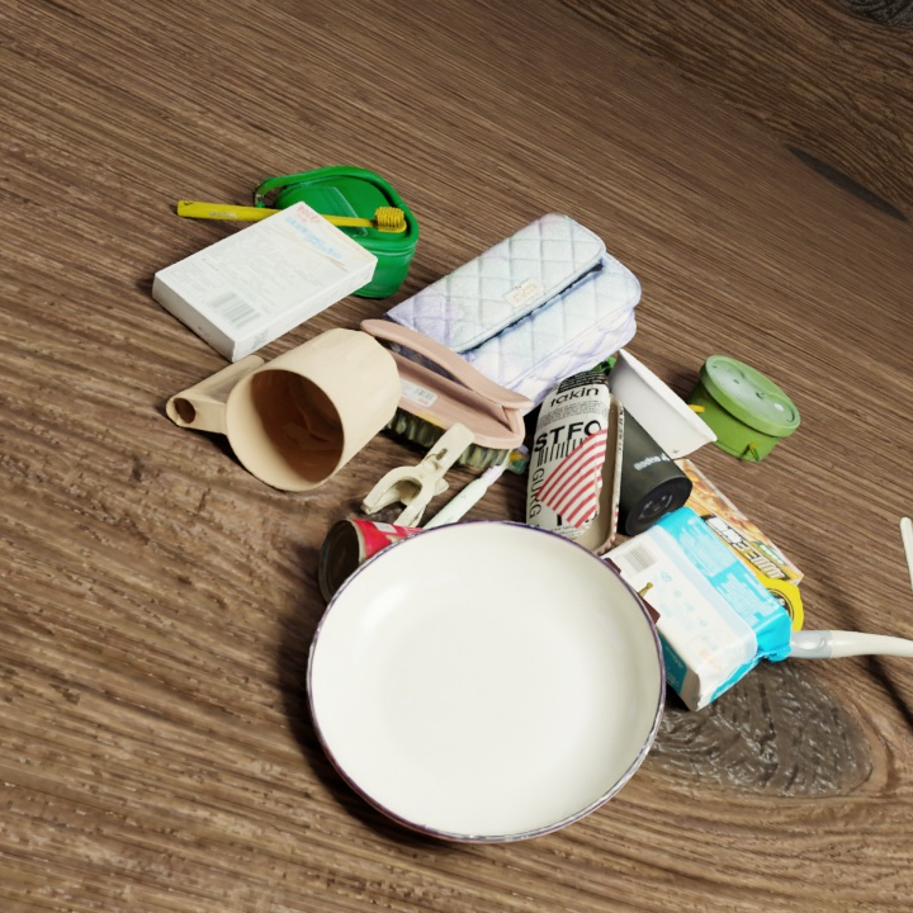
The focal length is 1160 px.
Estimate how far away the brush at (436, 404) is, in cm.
86.3
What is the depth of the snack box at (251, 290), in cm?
89.0
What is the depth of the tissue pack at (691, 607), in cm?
82.2
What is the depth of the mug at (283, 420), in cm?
78.3
